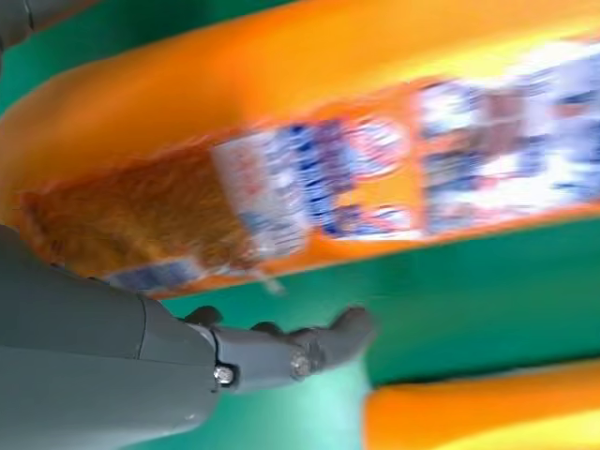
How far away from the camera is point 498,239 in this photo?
0.21 metres

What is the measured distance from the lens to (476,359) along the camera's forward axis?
260 millimetres

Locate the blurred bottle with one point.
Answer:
[337,141]

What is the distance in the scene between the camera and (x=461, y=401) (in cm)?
25.7

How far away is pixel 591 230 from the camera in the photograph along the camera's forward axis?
20.1cm

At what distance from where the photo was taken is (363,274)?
0.22 m

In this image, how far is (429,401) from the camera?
0.26m

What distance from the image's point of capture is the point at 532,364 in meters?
0.26

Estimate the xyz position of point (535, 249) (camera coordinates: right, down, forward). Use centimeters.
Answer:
(11.5, 1.2, 20.8)

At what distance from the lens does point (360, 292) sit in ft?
0.76
